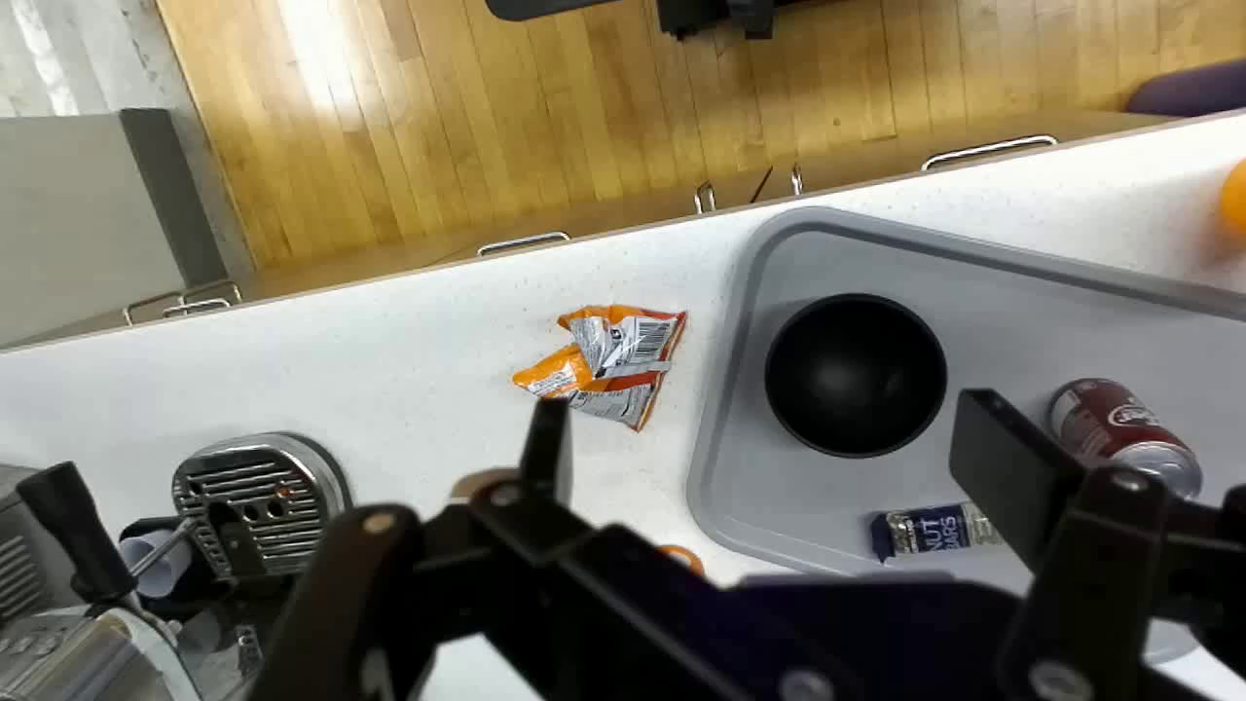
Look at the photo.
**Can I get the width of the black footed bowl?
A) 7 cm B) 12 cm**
B

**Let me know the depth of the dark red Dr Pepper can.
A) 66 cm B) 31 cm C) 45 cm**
C

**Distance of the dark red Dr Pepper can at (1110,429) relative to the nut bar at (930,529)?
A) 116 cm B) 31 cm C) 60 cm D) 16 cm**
D

